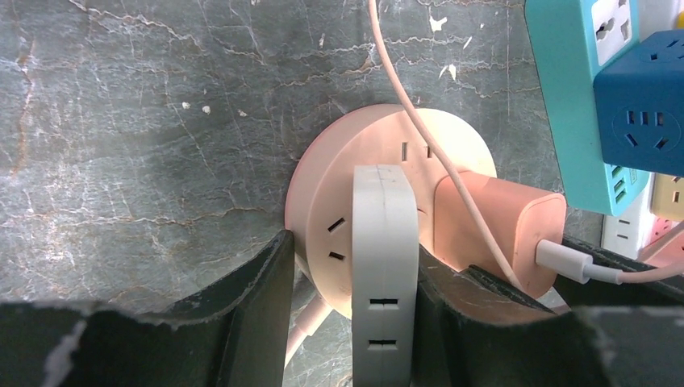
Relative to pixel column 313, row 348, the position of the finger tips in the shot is higher.
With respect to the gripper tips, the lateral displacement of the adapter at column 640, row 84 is 5.9 in to the right.
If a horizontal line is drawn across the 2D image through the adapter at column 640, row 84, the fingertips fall below it.
